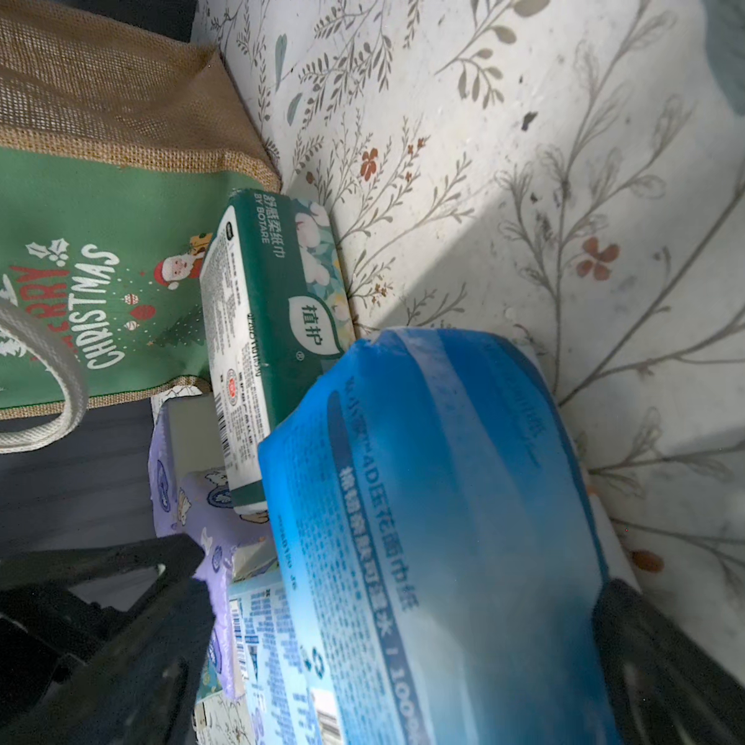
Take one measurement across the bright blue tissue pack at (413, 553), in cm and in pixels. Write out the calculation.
Real span ≈ 8.7 cm
Edges: (283, 581), (591, 517)
Apparent span = √((591 - 283)² + (581 - 517)²) = 315 px
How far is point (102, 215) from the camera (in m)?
0.255
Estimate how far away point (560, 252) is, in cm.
13.0
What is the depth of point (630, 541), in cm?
11.9
